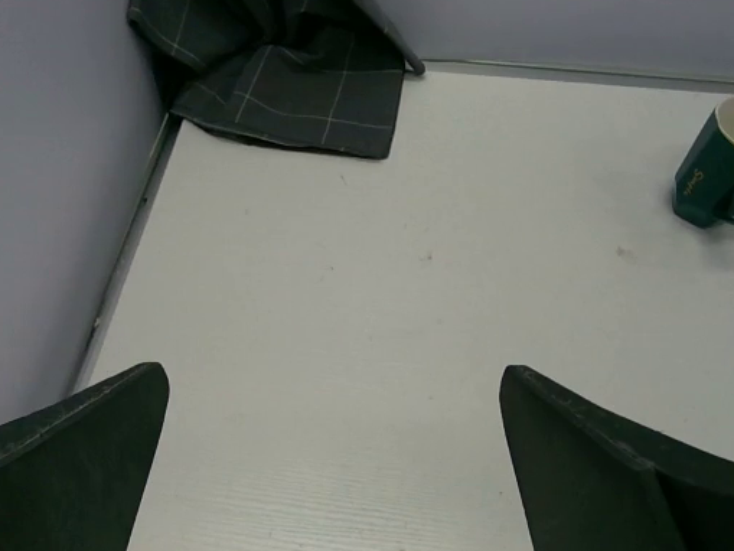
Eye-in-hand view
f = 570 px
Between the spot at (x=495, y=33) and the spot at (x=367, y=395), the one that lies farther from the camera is the spot at (x=495, y=33).
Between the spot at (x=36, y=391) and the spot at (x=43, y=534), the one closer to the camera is the spot at (x=43, y=534).
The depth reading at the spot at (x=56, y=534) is 9.1 cm.
